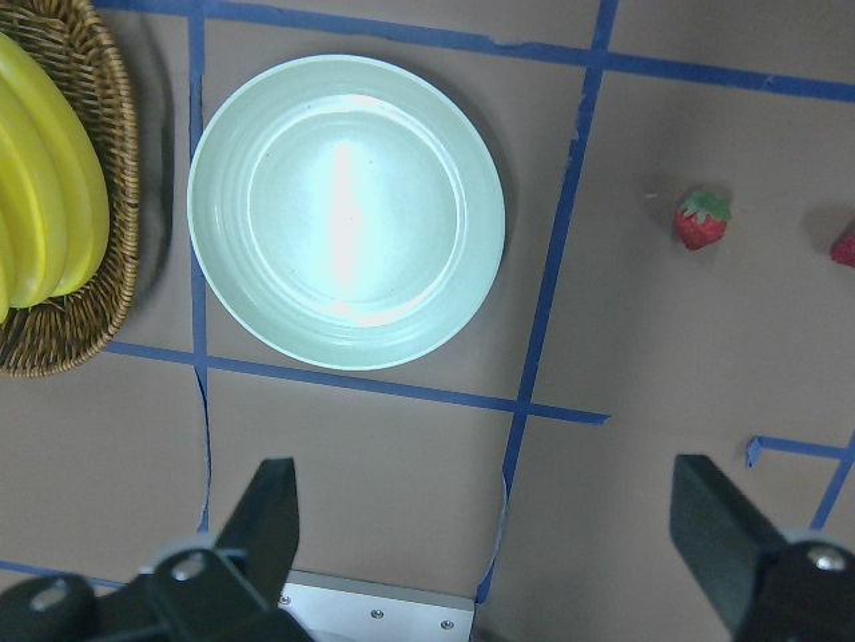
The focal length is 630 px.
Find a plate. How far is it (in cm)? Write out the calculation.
Pixel: (346, 210)
Endpoints: (187, 213), (505, 213)
Span in the image = 505 − 187 = 318 px
Real span ≈ 19.6 cm
Distance from the camera = focal length × real span ÷ span in the image = 630 × 19.6 ÷ 318 = 38.8 cm
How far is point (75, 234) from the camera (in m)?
0.374
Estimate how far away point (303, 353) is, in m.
0.419
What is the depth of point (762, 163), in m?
0.375
